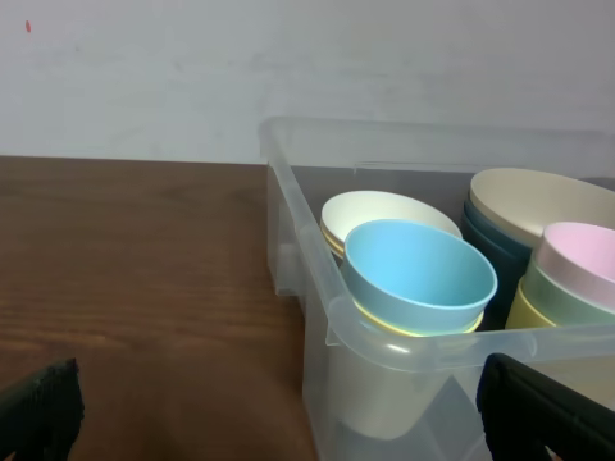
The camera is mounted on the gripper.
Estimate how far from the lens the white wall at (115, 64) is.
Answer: About 50.2 cm from the camera.
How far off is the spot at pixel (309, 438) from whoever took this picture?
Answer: Approximately 26.1 cm.
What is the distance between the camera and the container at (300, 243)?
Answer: About 20.9 cm from the camera.
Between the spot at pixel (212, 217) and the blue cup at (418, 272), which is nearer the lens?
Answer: That's the blue cup at (418, 272).
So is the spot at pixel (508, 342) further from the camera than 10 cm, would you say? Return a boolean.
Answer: true
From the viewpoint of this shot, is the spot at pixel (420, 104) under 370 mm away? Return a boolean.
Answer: false
